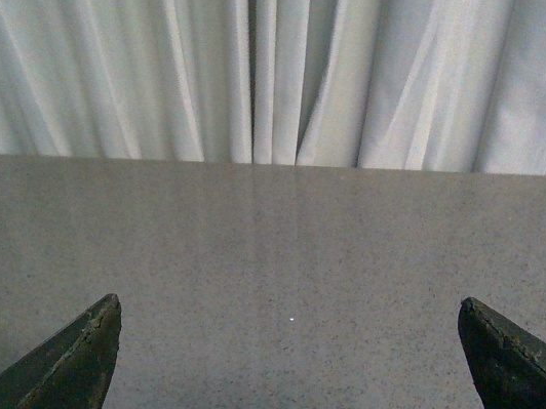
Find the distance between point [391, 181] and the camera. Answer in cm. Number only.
63.8

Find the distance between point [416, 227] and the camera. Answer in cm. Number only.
53.0

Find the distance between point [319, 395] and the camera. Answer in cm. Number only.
32.1

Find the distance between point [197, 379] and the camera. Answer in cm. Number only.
33.3

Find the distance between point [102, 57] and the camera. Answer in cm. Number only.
63.2

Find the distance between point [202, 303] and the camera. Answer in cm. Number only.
41.1

